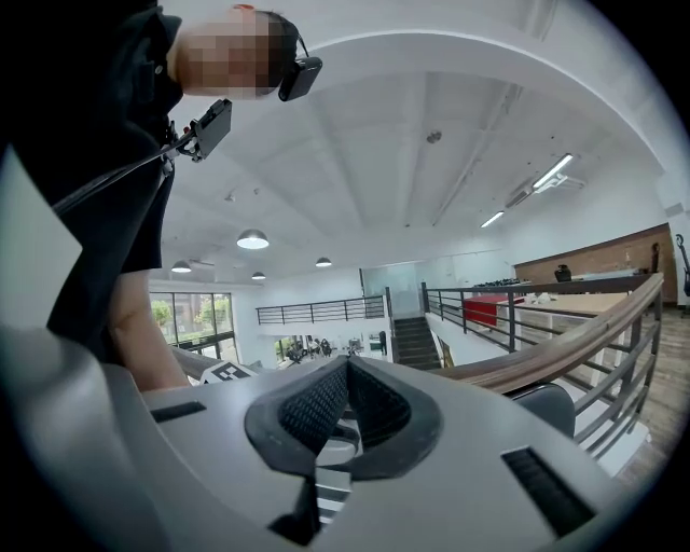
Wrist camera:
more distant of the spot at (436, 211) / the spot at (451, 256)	The spot at (451, 256).
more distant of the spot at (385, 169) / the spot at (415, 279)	The spot at (415, 279).
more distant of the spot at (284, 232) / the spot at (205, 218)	The spot at (284, 232).
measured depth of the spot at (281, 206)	358 centimeters.
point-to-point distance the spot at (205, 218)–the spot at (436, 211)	649 centimeters.
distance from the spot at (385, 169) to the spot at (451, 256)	426 centimeters.
